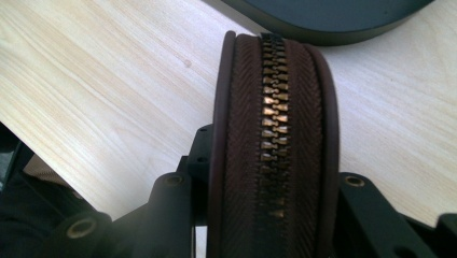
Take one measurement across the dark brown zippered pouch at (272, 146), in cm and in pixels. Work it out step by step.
Physical size ≈ 3.3 cm
Edges: (214, 144), (338, 149)
Size in the image = √((338 − 214)² + (149 − 144)²) = 124 px
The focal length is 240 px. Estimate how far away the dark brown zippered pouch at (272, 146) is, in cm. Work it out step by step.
Depth = focal length × physical size / size in the image = 240 × 3.3 / 124 = 6.4 cm
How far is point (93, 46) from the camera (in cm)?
19.7
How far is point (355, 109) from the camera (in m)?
0.15
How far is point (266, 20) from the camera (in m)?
0.15
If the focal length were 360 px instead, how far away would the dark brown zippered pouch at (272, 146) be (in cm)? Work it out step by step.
Depth = focal length × physical size / size in the image = 360 × 3.3 / 124 = 9.6 cm
